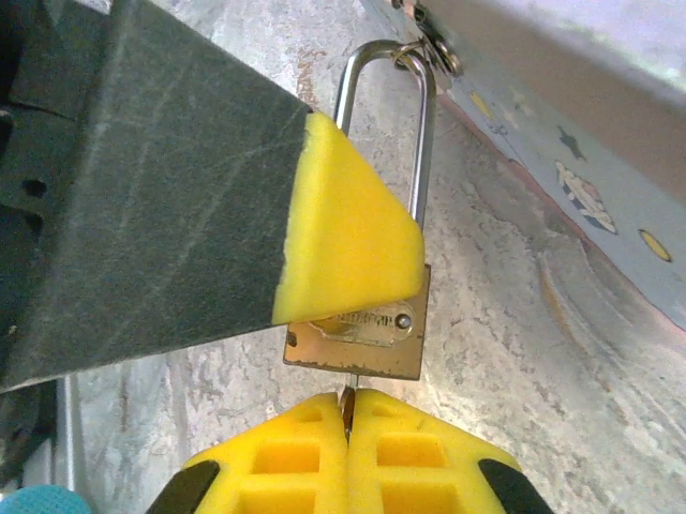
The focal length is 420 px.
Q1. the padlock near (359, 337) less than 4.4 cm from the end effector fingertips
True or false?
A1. True

